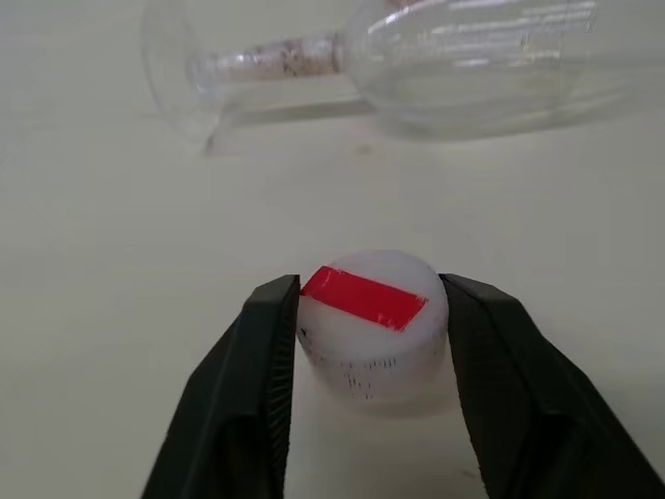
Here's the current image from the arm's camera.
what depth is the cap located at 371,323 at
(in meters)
0.087

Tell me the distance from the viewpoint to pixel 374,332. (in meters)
0.086

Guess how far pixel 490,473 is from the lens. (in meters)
0.070

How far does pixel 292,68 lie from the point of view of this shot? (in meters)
0.191

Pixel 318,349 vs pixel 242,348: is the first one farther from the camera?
Yes

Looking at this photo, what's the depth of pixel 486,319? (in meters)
0.073

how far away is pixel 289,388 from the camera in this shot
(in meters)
0.077

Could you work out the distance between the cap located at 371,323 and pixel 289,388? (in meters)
0.022

